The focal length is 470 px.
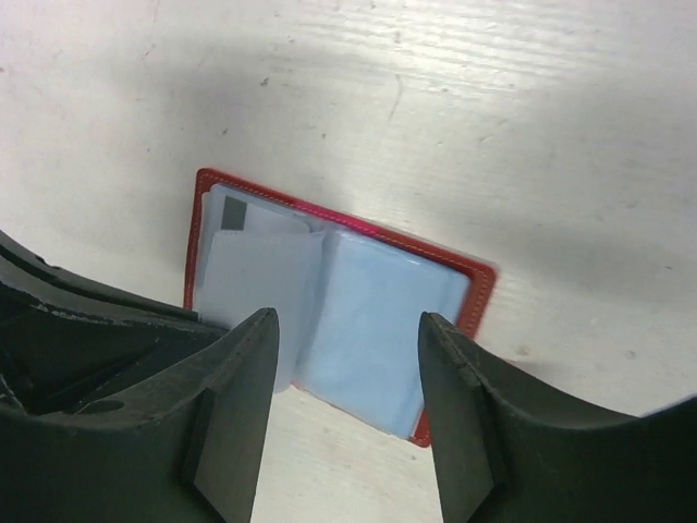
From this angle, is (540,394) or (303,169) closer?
(540,394)

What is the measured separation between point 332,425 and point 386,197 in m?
0.136

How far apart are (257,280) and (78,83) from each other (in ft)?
0.520

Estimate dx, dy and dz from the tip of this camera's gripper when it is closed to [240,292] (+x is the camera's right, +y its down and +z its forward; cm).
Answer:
(-5.0, -0.3, 7.5)

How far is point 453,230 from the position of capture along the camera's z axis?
0.693 feet

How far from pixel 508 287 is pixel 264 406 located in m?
0.129

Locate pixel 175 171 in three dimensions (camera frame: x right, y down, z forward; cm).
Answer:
(-9.4, -4.9, 25.8)

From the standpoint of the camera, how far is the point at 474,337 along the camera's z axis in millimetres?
222

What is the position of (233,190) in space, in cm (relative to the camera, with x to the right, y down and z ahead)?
(-6.0, -3.7, 24.8)

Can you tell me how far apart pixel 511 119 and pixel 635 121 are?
0.147ft

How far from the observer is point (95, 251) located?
11.81 inches

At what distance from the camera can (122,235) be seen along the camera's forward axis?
0.288 metres

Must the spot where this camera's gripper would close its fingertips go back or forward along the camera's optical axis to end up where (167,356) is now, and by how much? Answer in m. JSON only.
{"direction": "forward", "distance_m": 0.041}

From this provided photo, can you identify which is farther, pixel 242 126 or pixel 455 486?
pixel 242 126

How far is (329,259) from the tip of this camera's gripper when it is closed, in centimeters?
8.5

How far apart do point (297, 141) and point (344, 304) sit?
8.2 centimetres

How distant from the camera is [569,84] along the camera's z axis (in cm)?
17.8

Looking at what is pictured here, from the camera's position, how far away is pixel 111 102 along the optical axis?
261 mm

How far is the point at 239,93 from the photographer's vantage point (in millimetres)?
230

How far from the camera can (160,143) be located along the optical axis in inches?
10.09

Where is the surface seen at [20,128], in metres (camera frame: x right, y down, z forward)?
(-0.203, -0.083, 0.293)

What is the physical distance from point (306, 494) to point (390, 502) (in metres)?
0.056

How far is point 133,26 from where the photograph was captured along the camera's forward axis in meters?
0.241

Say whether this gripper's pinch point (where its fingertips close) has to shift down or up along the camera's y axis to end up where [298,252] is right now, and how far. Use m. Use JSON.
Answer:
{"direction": "up", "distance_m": 0.022}

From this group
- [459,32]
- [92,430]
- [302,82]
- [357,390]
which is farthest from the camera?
[357,390]

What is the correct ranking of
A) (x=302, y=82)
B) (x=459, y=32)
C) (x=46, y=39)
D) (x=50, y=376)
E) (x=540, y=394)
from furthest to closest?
(x=46, y=39) → (x=302, y=82) → (x=459, y=32) → (x=50, y=376) → (x=540, y=394)
